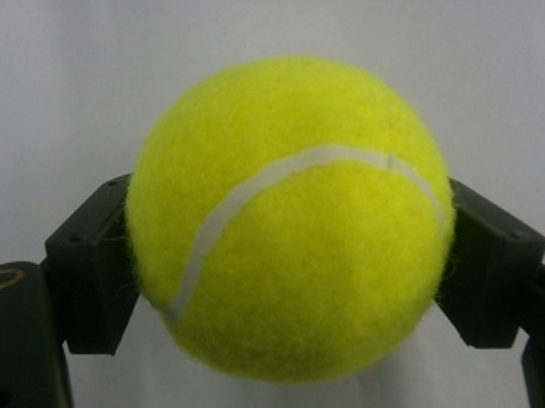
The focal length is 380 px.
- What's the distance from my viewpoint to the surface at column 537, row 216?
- 12.4 cm
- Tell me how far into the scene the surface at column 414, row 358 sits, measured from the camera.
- 11.4 cm
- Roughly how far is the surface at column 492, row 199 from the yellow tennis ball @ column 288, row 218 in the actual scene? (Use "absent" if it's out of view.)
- 9.3 cm
